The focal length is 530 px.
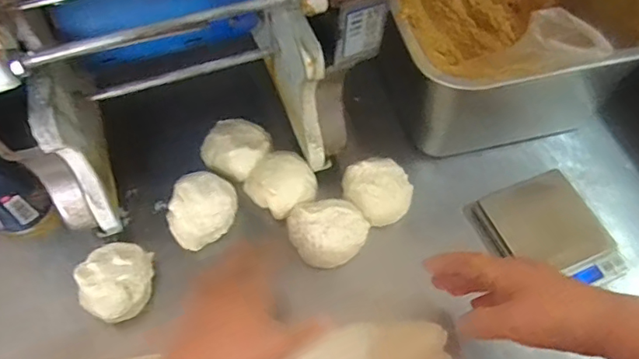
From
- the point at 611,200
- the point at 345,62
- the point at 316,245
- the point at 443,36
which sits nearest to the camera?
the point at 345,62

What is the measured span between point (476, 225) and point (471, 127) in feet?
0.352

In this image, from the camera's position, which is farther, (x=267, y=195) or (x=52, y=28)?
(x=267, y=195)

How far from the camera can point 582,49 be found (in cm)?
43.8

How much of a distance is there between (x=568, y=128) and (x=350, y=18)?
322 millimetres

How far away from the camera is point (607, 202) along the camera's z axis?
583mm

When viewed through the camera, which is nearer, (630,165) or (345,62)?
(345,62)

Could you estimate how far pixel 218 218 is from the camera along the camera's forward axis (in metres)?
0.528

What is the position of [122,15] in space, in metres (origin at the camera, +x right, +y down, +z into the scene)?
(-0.180, -0.150, 0.483)

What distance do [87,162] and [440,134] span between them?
34.8cm

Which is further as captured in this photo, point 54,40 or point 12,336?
point 12,336

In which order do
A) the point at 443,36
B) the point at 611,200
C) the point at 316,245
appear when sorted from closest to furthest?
1. the point at 316,245
2. the point at 611,200
3. the point at 443,36

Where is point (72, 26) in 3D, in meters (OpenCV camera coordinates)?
(-0.221, -0.138, 0.475)

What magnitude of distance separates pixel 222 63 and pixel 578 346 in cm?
38.0

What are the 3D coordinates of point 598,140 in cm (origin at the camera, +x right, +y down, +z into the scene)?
(31.0, -4.4, 58.8)

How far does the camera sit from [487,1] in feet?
2.138

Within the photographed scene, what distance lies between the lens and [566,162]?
59.3 cm

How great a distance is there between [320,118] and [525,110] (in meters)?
0.232

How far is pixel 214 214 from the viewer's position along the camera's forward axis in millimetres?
525

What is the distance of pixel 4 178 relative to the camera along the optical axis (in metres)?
0.482

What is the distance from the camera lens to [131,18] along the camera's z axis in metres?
0.486

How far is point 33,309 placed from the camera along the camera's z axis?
0.613 m

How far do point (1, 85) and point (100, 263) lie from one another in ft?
0.682
